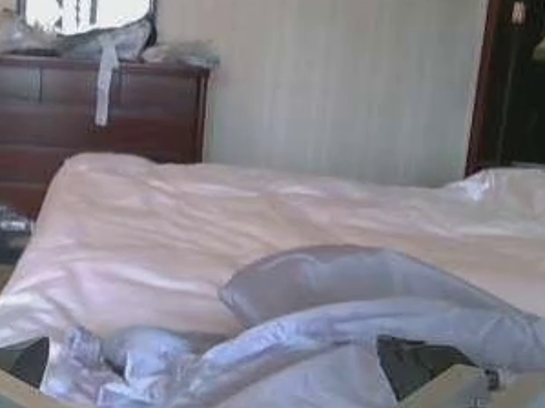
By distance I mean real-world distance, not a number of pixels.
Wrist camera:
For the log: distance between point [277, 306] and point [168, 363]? I'd say 15.8 cm.
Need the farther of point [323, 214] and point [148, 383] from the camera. That's point [323, 214].
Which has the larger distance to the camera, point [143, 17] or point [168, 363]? Point [143, 17], I'd say.
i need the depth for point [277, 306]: I'd say 67.6 cm.
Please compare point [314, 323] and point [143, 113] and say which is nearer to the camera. The closer one is point [314, 323].
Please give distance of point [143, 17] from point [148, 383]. My estimate is 332.9 cm.
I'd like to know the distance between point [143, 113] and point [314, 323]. Close to 286.8 cm.
